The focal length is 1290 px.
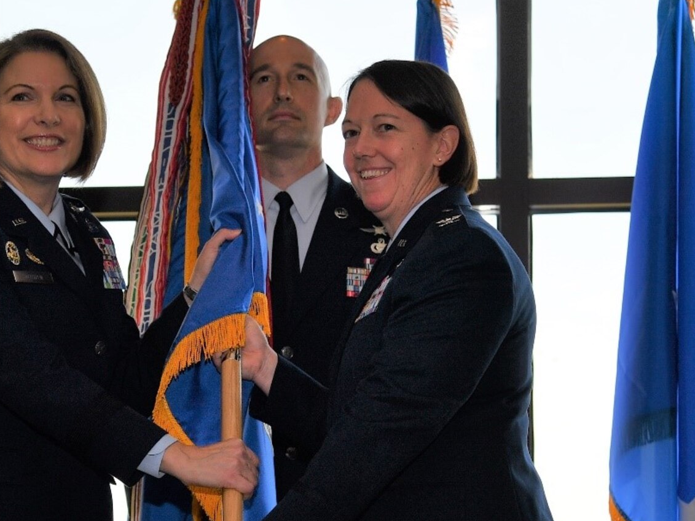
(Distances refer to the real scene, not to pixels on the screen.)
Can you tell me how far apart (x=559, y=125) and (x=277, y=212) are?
59.2 inches

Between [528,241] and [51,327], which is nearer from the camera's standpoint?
[51,327]

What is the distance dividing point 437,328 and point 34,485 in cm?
75

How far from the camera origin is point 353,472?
6.56ft

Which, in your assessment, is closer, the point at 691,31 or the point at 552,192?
the point at 691,31

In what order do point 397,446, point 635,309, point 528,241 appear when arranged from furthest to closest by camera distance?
1. point 528,241
2. point 635,309
3. point 397,446

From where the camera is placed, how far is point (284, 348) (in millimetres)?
2744

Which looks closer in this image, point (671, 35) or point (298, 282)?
point (298, 282)

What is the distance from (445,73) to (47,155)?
0.76m

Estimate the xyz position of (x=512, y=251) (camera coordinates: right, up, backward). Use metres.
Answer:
(0.27, 0.01, -2.12)

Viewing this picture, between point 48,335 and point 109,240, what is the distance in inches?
12.2

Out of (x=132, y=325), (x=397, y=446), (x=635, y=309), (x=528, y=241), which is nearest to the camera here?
(x=397, y=446)

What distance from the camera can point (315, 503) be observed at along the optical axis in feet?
6.62

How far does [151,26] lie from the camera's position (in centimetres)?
424

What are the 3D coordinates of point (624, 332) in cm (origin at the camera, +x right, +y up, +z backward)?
(69, -18, -325)

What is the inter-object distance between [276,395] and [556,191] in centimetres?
176

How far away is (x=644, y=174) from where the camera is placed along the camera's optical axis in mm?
3327

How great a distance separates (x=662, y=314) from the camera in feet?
10.6

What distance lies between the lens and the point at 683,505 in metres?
3.12

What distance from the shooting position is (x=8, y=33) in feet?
14.1

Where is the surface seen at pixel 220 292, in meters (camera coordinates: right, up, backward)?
(-0.24, -0.06, -2.41)

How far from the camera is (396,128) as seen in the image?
7.56 ft

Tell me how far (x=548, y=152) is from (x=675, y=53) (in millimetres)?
793
